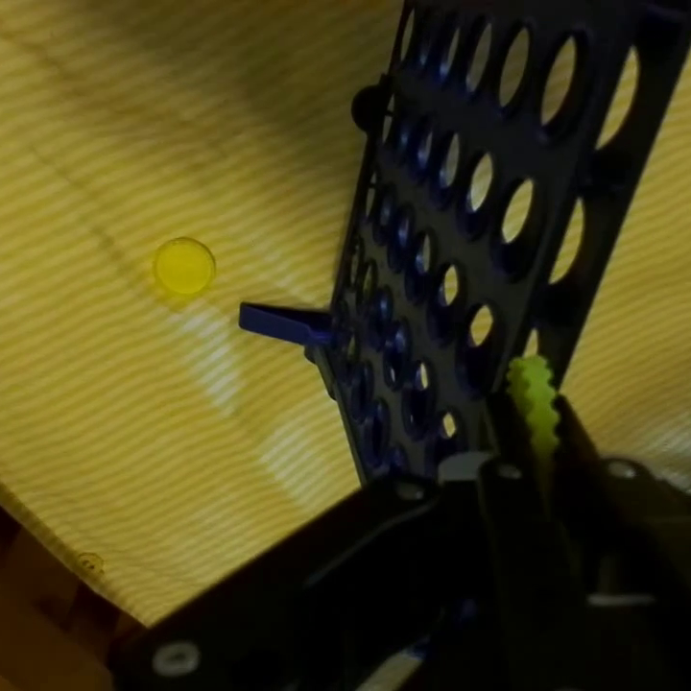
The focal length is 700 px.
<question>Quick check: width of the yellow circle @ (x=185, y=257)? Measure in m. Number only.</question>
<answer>0.032</answer>
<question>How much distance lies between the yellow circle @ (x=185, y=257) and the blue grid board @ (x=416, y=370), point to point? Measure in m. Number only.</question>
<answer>0.197</answer>
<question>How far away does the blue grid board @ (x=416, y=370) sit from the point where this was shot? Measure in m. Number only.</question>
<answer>0.238</answer>
